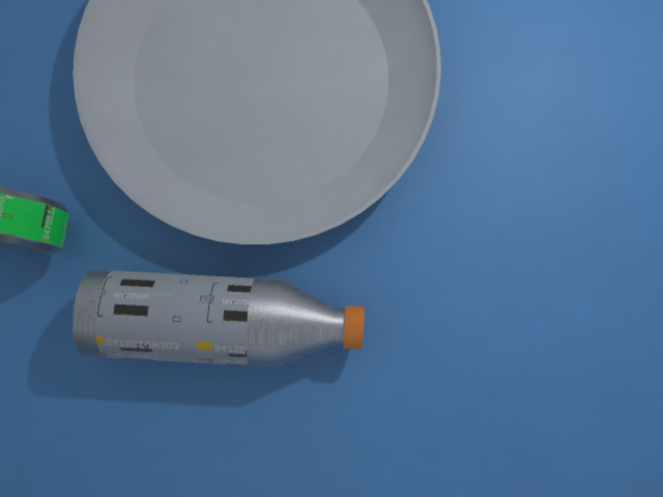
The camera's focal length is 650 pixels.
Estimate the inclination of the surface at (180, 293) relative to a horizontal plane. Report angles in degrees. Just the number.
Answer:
31
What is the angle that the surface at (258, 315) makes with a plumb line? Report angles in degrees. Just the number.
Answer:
82
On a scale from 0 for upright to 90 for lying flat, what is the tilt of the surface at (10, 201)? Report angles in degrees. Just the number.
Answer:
58
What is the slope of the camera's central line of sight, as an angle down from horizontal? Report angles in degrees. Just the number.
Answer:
82
